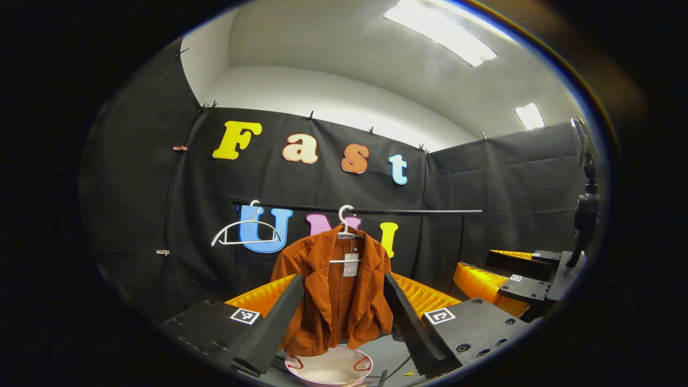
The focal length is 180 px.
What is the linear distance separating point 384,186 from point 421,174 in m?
0.313

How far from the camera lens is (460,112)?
75.45 inches

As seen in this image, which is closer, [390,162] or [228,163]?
[228,163]

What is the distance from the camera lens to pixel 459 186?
3.353 ft

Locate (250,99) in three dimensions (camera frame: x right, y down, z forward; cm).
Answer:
(-93.3, -109.8, 128.2)

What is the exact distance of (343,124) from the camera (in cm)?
125.2

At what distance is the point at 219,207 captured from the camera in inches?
32.30

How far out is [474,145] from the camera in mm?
1075

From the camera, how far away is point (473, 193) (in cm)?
96.2

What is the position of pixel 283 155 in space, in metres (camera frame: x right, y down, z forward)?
(-0.378, -0.291, 1.016)

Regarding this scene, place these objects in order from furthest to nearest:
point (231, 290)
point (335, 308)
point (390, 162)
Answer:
point (390, 162), point (231, 290), point (335, 308)

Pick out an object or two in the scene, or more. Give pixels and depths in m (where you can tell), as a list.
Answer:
- white laundry hamper [329, 366]
- white hanger [347, 262]
- black rail [408, 212]: 0.461 m
- rust-orange corduroy jacket [337, 293]: 0.485 m

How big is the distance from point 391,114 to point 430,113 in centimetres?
80.1

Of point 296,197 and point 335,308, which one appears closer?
point 335,308

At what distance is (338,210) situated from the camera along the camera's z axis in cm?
53.2

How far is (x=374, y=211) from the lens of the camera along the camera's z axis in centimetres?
49.2

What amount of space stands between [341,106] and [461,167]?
135.5 cm

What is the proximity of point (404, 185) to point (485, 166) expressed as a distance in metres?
0.712
